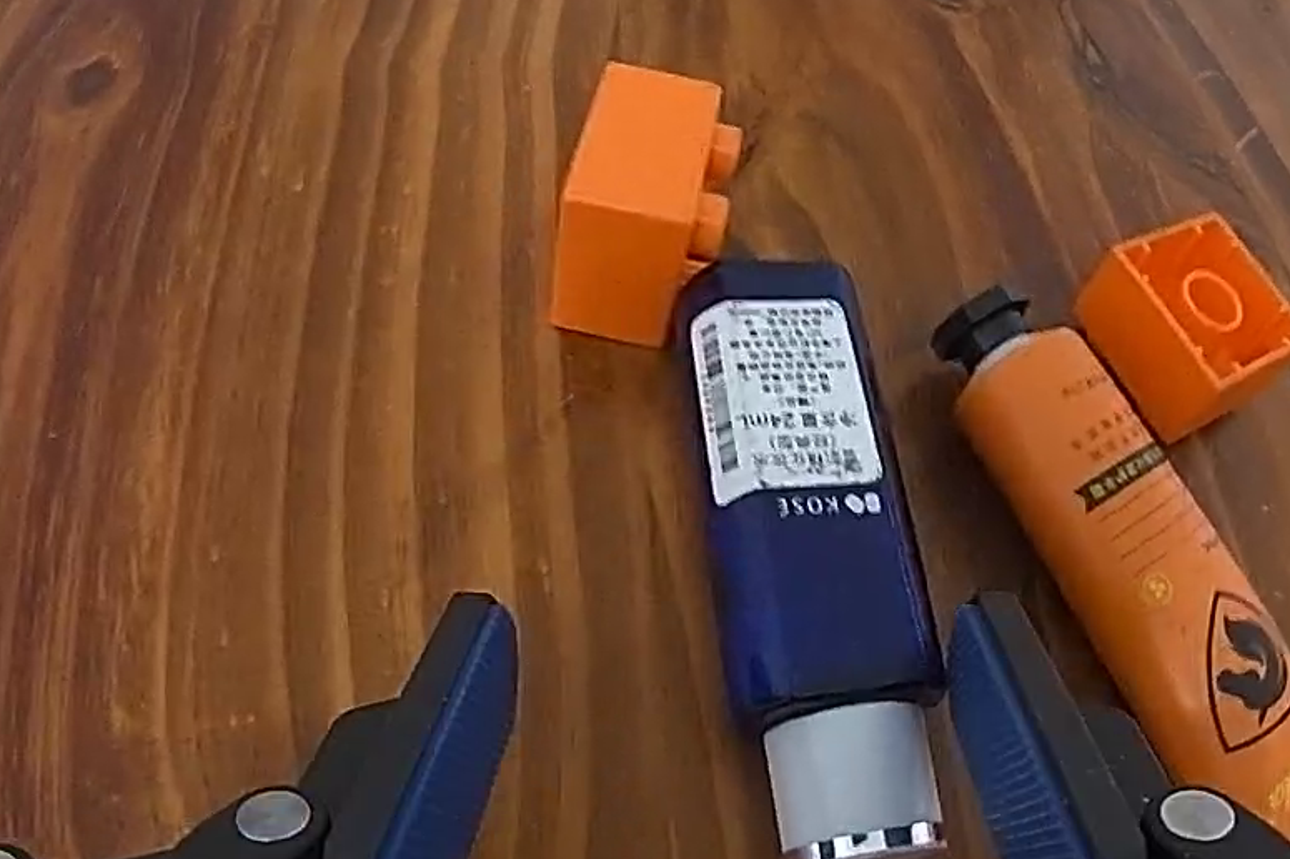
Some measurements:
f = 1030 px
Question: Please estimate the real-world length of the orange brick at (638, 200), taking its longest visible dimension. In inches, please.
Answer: Around 1.7 in long.

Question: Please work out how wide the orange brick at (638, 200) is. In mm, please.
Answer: About 24 mm.

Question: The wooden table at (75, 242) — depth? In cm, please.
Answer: Maybe 15.7 cm.

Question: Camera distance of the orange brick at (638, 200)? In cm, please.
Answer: Around 14.4 cm.

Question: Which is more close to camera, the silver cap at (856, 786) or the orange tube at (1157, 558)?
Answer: The silver cap.

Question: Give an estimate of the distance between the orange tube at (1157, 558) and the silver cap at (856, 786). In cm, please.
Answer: Looks like 5.7 cm.

